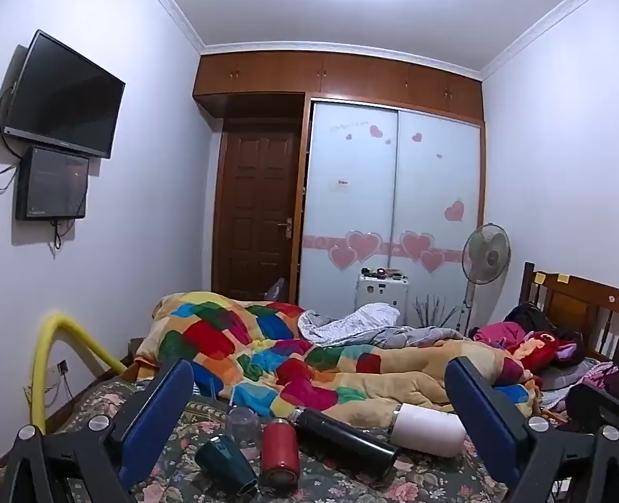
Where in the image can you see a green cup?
(226, 463)

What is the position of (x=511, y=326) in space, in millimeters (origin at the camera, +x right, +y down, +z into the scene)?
(1113, 395, 1355)

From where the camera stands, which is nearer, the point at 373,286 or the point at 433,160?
the point at 373,286

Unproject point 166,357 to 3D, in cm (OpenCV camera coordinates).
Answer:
(-47.0, 33.5, 86.4)

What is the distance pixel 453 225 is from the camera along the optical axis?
2347mm

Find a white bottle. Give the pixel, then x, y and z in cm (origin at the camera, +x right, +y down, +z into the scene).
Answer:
(429,430), at (21.1, 31.1, 43.2)

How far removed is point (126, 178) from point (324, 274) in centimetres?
165.4

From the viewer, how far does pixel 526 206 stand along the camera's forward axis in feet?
5.454

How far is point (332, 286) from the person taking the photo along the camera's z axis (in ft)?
8.027

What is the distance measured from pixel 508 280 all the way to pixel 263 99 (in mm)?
2512

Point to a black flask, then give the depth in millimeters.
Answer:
(343,440), 431 millimeters

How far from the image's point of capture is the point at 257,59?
89.73 inches

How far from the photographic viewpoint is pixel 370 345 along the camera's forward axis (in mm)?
1034

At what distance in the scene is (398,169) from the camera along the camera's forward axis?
234.4 centimetres

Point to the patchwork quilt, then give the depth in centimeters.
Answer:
(270,350), 107.5 centimeters

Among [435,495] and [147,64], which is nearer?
[435,495]

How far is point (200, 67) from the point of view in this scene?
90.67 inches

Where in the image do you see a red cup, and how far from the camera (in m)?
(278,453), 0.395 m

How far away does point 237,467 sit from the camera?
0.358 metres

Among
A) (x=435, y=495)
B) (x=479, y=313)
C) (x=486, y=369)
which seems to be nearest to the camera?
(x=435, y=495)

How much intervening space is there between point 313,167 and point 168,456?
2255 millimetres

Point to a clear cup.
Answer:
[243,421]

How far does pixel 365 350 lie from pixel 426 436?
58.4cm
